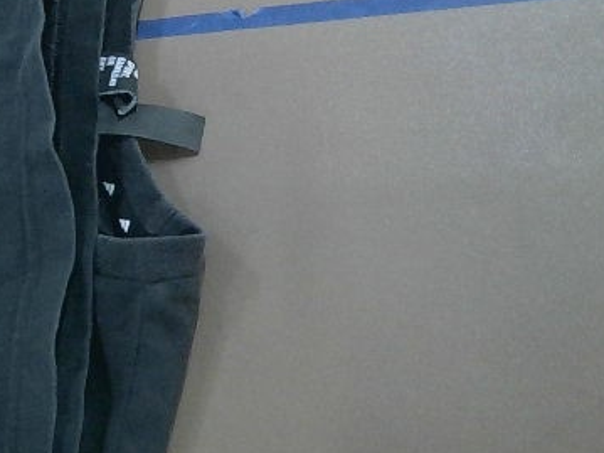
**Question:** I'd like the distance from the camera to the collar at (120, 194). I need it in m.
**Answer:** Roughly 0.299m.

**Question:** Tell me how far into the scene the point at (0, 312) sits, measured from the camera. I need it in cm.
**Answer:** Somewhere near 28.2cm.

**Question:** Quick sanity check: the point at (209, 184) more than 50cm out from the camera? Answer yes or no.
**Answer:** no

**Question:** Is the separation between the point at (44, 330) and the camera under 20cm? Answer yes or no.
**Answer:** no

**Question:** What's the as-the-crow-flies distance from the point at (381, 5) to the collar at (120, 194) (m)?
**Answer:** Looks like 0.129m.

